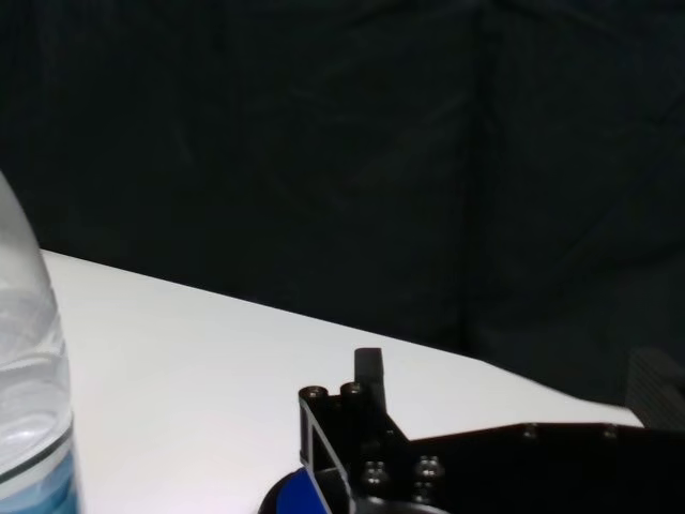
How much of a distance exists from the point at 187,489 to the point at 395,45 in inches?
12.04

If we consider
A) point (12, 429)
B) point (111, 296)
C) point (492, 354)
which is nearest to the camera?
point (12, 429)

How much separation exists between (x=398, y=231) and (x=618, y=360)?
17.6cm

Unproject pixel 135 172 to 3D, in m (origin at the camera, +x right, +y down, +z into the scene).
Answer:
(-0.191, -0.082, 0.574)

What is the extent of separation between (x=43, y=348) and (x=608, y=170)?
34.7 centimetres

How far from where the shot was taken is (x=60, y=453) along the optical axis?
0.15 meters

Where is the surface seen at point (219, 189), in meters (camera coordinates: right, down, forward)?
(-0.110, -0.064, 0.540)

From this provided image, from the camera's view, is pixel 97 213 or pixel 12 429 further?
pixel 97 213

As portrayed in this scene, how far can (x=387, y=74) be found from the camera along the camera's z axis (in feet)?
1.47

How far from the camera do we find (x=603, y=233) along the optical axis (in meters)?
0.41

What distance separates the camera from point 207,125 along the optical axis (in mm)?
519

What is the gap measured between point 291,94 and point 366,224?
0.364 ft

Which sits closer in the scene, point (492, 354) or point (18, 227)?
point (18, 227)

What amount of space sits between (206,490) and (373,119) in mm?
272

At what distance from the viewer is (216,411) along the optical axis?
0.40 m

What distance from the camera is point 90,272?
0.63 meters

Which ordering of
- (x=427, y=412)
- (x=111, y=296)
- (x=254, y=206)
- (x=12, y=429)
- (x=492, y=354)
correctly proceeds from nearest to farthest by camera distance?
(x=12, y=429) < (x=427, y=412) < (x=492, y=354) < (x=254, y=206) < (x=111, y=296)

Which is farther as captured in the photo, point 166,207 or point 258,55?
point 166,207

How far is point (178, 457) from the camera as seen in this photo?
0.35m

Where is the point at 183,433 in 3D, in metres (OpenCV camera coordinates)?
(-0.098, 0.097, 0.378)

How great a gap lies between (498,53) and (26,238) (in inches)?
13.75

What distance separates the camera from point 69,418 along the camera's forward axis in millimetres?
156

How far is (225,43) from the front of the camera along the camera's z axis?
0.48 metres
